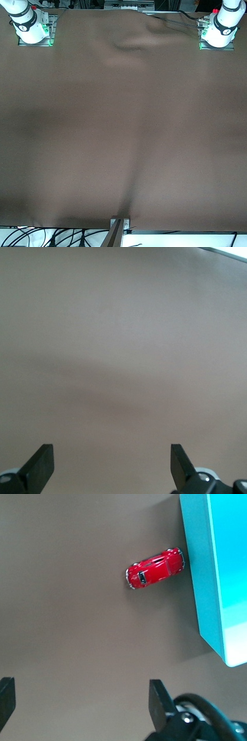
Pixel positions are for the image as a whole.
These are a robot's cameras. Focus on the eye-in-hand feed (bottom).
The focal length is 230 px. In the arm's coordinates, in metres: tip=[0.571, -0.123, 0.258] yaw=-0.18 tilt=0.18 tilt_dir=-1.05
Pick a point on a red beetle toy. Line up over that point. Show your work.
Red beetle toy: pixel (155, 568)
Where the gripper would land: (74, 597)
Error right in the picture ≈ 0.143 m
Error up in the picture ≈ 0.052 m
Picture right, in the arm's axes = (cos(yaw), sin(yaw)) = (cos(-0.18), sin(-0.18)) = (0.984, -0.179)
Picture up, in the arm's axes = (-sin(yaw), cos(yaw)) = (0.179, 0.984)
Move = error right × picture right + error up × picture up = 0.143 × (0.984, -0.179) + 0.052 × (0.179, 0.984) = (0.150, 0.026) m
Target = tip + move = (0.571, -0.123) + (0.150, 0.026) = (0.721, -0.097) m
Length of the move = √(0.150² + 0.026²) = 0.152 m
Lined up before the move (within 0.02 m)? 0.152 ≥ 0.02, so no
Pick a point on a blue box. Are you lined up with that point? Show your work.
Blue box: pixel (197, 581)
Where the gripper would land: (74, 597)
Error right in the picture ≈ 0.224 m
Error up in the picture ≈ 0.025 m
Picture right, in the arm's axes = (cos(yaw), sin(yaw)) = (cos(-0.18), sin(-0.18)) = (0.984, -0.179)
Picture up, in the arm's axes = (-sin(yaw), cos(yaw)) = (0.179, 0.984)
Move = error right × picture right + error up × picture up = 0.224 × (0.984, -0.179) + 0.025 × (0.179, 0.984) = (0.225, -0.015) m
Target = tip + move = (0.571, -0.123) + (0.225, -0.015) = (0.796, -0.138) m
Length of the move = √(0.225² + (-0.015)²) = 0.225 m
Lined up (within 0.02 m)? 0.225 ≥ 0.02, so no
